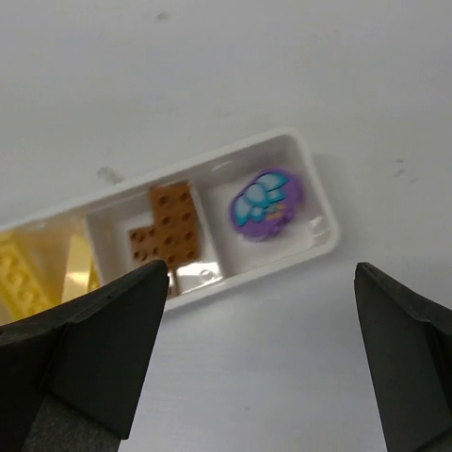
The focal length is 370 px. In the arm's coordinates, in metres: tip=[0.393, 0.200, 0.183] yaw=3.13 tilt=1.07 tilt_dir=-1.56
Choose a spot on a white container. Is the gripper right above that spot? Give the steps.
White container: pixel (233, 261)
Where the gripper would land: (274, 285)
Gap right in the picture ≈ -0.035 m
Gap up in the picture ≈ 0.020 m
Picture right, in the arm's axes = (cos(yaw), sin(yaw)) = (cos(3.13), sin(3.13)) = (-1.000, 0.012)
Picture up, in the arm's axes = (-sin(yaw), cos(yaw)) = (-0.012, -1.000)
Move = gap right × picture right + gap up × picture up = -0.035 × (-1.000, 0.012) + 0.020 × (-0.012, -1.000) = (0.035, -0.020) m
New position = tip + move = (0.393, 0.200) + (0.035, -0.020) = (0.428, 0.180) m
Distance to move = √(0.035² + (-0.020)²) = 0.040 m
Lined up (within 0.02 m)? 0.040 ≥ 0.02, so no
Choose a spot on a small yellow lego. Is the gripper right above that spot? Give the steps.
Small yellow lego: pixel (0, 258)
Where the gripper would land: (274, 285)
Gap right in the picture ≈ -0.201 m
Gap up in the picture ≈ 0.016 m
Picture right, in the arm's axes = (cos(yaw), sin(yaw)) = (cos(3.13), sin(3.13)) = (-1.000, 0.012)
Picture up, in the arm's axes = (-sin(yaw), cos(yaw)) = (-0.012, -1.000)
Move = gap right × picture right + gap up × picture up = -0.201 × (-1.000, 0.012) + 0.016 × (-0.012, -1.000) = (0.201, -0.018) m
New position = tip + move = (0.393, 0.200) + (0.201, -0.018) = (0.594, 0.182) m
Distance to move = √(0.201² + (-0.018)²) = 0.202 m
Lined up (within 0.02 m)? 0.202 ≥ 0.02, so no
